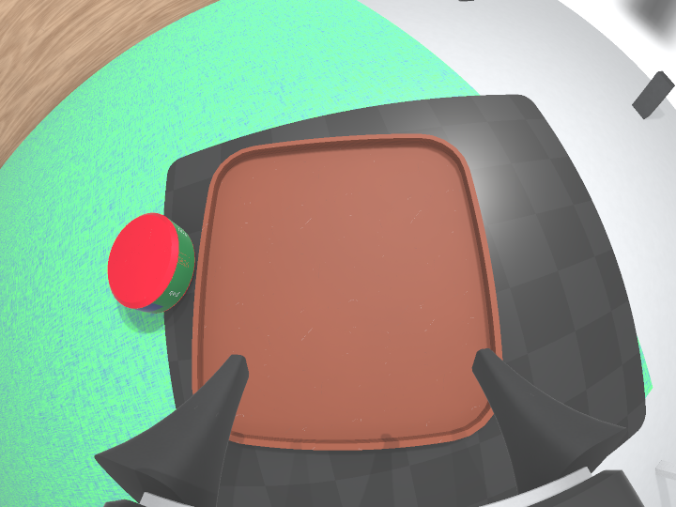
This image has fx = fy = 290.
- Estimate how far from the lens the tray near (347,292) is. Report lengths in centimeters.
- 21.4 cm
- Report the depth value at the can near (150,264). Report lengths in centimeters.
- 20.0 cm
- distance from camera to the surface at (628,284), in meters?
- 1.029 m
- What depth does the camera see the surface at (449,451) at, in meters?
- 0.172 m
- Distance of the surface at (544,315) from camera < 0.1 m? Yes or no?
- No
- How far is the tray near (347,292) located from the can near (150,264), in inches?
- 6.2 in
